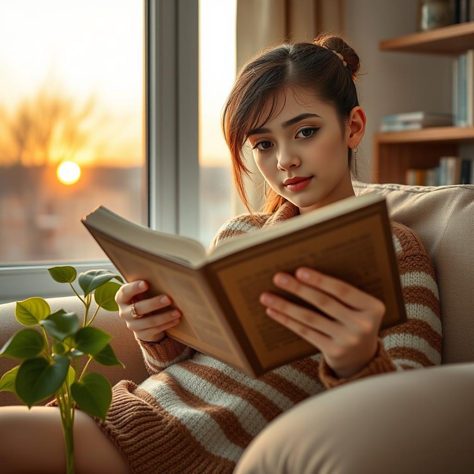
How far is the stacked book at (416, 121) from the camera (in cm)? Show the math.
Opposite edges: (379, 124), (452, 117)
Actual span ≈ 29.2 cm
Apparent span = √((452 - 379)² + (124 - 117)²) = 73 px
Focal length ≈ 580 px
Depth = focal length × actual span / apparent span = 580 × 29.2 / 73 = 232.0 cm
